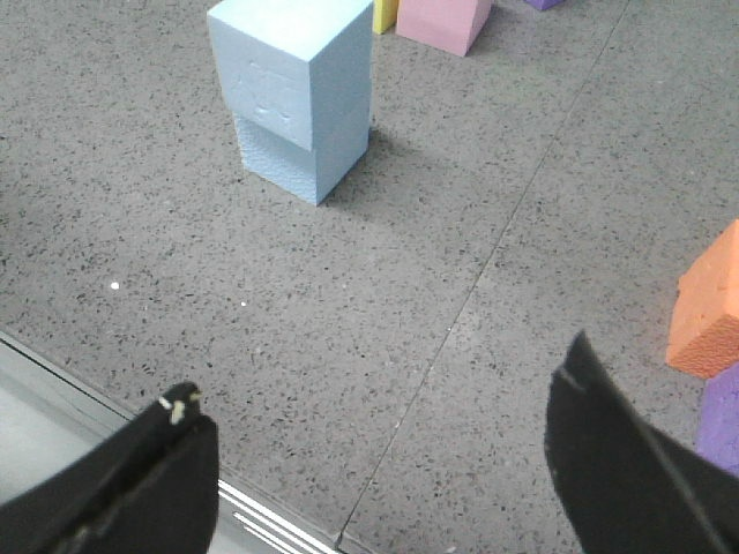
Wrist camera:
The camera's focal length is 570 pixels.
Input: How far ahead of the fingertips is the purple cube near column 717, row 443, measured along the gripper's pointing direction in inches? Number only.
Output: 5.0
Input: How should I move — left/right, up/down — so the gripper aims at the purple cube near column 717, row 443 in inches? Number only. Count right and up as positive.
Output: 6.4, -4.1
